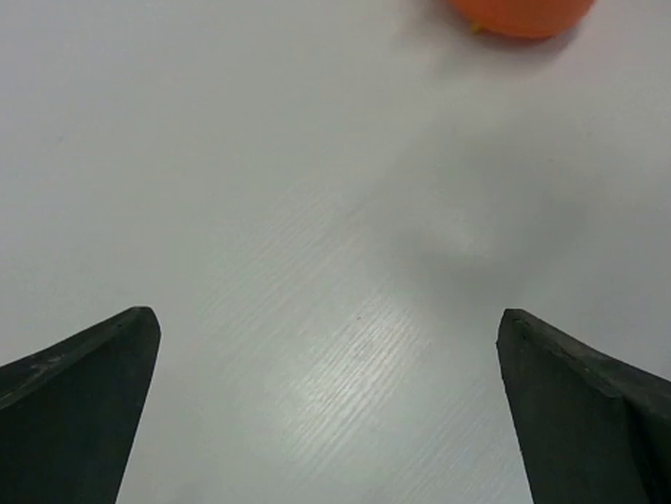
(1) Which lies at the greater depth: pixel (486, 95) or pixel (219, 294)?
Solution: pixel (486, 95)
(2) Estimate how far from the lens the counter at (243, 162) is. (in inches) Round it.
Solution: 16
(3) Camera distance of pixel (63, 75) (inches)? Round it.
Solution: 17
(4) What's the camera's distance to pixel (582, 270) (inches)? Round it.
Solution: 16
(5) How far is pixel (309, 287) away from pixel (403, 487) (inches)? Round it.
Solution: 5
